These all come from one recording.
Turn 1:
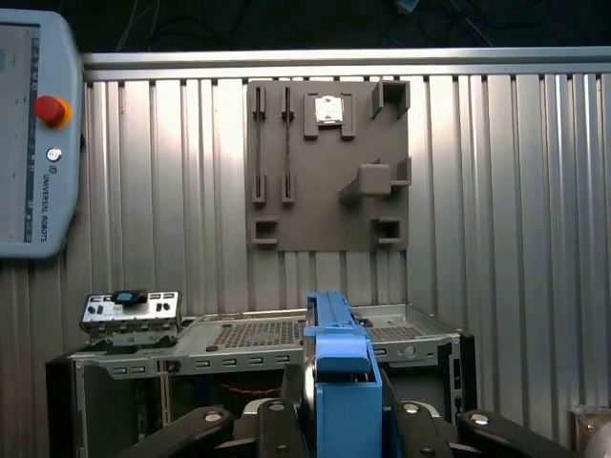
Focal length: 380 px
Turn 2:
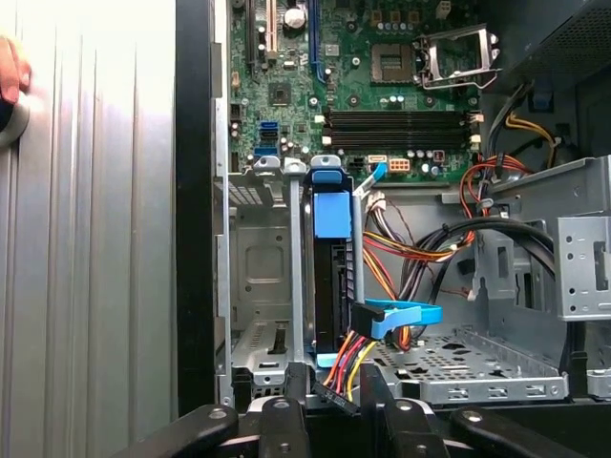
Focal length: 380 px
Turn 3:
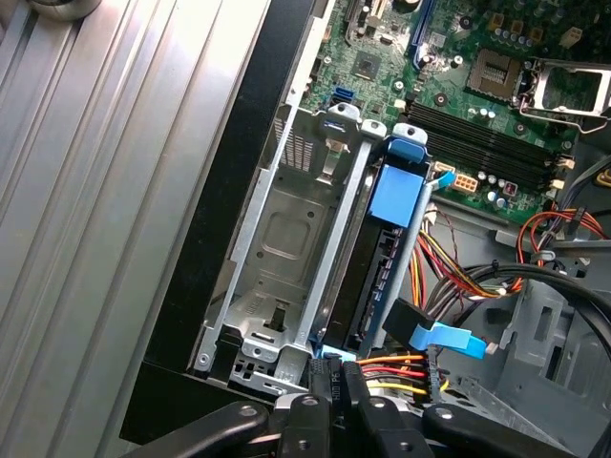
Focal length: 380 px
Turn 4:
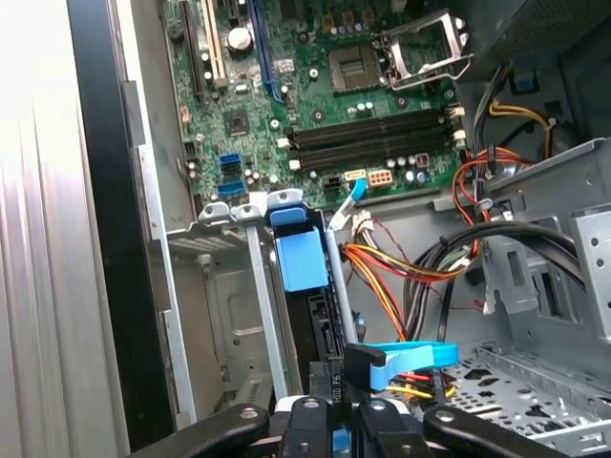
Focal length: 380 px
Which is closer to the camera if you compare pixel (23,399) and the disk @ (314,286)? Looks like the disk @ (314,286).
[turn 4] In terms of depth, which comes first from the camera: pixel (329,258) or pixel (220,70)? Pixel (329,258) is closer to the camera.
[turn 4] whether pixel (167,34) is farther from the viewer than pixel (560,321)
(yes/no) Yes
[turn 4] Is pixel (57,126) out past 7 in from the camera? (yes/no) Yes
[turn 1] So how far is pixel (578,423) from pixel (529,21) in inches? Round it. The distance is about 55 in.
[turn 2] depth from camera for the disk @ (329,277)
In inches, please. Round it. About 9 in.
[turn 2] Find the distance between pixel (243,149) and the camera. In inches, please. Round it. Approximately 14 in.
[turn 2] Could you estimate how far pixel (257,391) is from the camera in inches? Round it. Pixel (257,391) sits about 8 in away.
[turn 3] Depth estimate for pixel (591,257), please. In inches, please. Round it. Close to 11 in.
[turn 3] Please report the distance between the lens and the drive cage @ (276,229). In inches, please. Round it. It's about 13 in away.
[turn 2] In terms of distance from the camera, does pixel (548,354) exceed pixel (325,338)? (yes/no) Yes
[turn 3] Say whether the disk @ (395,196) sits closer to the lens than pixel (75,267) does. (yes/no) Yes
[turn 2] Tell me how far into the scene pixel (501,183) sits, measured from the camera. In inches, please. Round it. Maybe 13 in.
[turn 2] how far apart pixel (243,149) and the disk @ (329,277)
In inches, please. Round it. Estimated: 7 in.
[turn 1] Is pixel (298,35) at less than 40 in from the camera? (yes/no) No
